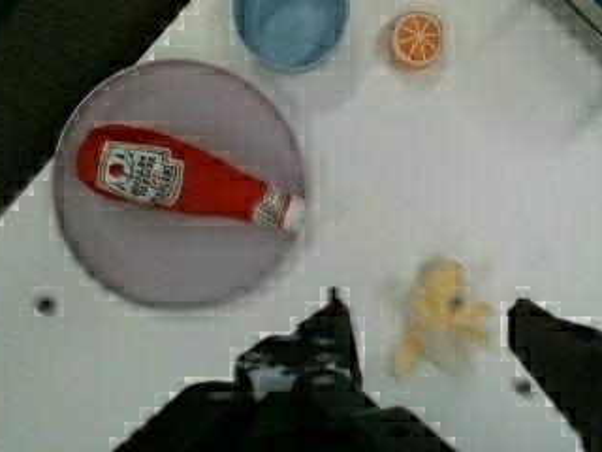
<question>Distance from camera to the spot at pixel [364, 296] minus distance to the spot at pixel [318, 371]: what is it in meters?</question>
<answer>It's 0.473 metres deeper.</answer>
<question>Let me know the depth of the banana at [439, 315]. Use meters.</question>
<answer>I'd estimate 0.587 metres.</answer>
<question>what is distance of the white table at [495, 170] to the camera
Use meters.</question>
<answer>Around 0.587 metres.</answer>
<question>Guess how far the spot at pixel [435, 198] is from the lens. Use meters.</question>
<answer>I'd estimate 0.587 metres.</answer>
